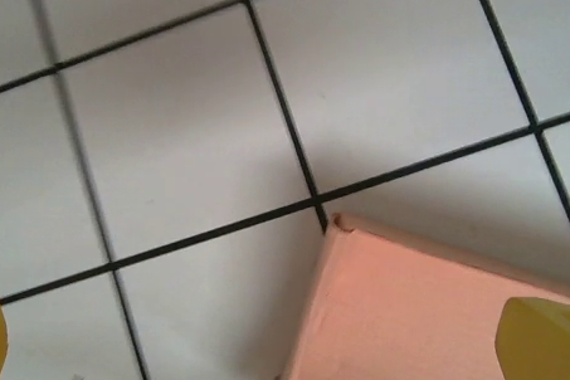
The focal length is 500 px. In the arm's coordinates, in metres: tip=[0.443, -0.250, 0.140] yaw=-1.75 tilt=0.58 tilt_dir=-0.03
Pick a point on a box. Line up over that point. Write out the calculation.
Box: pixel (434, 339)
Going straight down, the gripper lands at: (276, 248)
Error right in the picture: about 0.068 m
Error up in the picture: about -0.038 m
Picture right, in the arm's axes = (cos(yaw), sin(yaw)) = (cos(-1.75), sin(-1.75)) = (-0.178, -0.984)
Picture up, in the arm's axes = (-sin(yaw), cos(yaw)) = (0.984, -0.178)
Move = error right * picture right + error up * picture up = 0.068 * (-0.178, -0.984) + (-0.038) * (0.984, -0.178) = (-0.049, -0.060) m
Target = tip + move = (0.443, -0.250) + (-0.049, -0.060) = (0.394, -0.310) m
Distance to move = sqrt((-0.049)^2 + (-0.060)^2) = 0.077 m
Lined up before the move (within 0.02 m)? 0.077 >= 0.02, so no
